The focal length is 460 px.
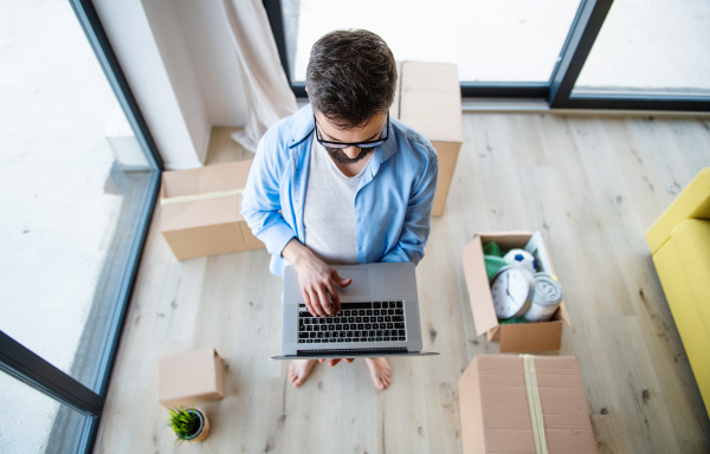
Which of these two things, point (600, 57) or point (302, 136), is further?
point (600, 57)

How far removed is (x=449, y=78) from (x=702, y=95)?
1540 mm

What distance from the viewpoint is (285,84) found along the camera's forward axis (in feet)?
6.95

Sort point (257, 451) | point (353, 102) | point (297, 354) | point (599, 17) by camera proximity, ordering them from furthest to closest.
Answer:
point (599, 17), point (257, 451), point (297, 354), point (353, 102)

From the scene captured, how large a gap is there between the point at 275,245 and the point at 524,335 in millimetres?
1059

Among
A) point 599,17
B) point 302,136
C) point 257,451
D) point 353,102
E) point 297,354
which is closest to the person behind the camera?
point 353,102

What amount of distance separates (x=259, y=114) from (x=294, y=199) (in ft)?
3.91

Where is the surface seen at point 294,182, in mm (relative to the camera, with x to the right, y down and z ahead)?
(-153, -111, 1146)

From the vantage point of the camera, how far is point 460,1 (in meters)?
2.27

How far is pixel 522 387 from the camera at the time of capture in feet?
4.89

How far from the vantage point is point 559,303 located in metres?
1.70

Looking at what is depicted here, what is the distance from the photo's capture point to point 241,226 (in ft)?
6.32

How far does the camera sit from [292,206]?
47.6 inches

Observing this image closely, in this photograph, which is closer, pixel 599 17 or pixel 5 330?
pixel 5 330

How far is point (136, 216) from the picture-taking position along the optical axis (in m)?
2.14

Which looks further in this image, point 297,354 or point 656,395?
point 656,395

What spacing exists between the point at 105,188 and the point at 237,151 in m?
0.66

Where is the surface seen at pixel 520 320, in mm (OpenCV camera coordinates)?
(656, 374, 1816)

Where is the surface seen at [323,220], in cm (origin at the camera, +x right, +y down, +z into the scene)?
(-8, -2, 121)

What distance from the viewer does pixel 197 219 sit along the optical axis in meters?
1.90

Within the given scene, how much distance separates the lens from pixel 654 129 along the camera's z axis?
8.25 ft

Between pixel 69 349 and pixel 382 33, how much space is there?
6.49ft

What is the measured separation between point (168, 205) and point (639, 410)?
2.05 metres
